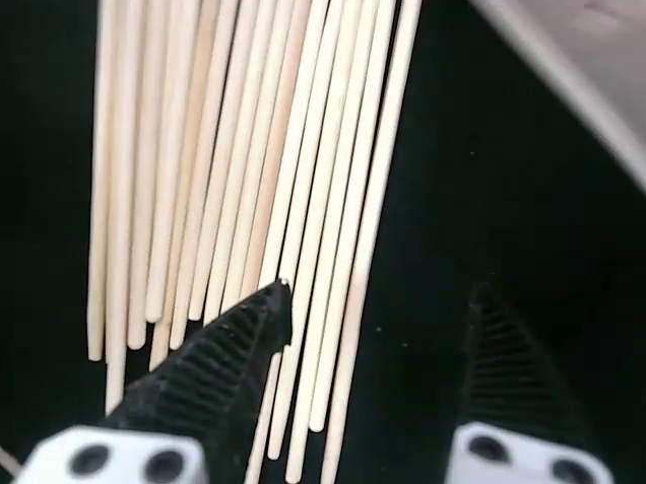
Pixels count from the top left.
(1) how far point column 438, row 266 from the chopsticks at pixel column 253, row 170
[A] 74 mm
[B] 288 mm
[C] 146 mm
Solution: A
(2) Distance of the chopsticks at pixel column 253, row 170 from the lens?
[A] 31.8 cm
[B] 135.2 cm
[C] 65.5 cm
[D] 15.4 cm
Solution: D
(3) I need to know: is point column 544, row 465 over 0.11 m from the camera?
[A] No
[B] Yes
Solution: A
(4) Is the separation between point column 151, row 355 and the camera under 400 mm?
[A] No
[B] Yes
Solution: B
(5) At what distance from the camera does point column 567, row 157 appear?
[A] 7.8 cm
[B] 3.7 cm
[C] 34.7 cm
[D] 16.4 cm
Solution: D
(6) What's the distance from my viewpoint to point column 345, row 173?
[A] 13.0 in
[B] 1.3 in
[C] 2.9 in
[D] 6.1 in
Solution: D
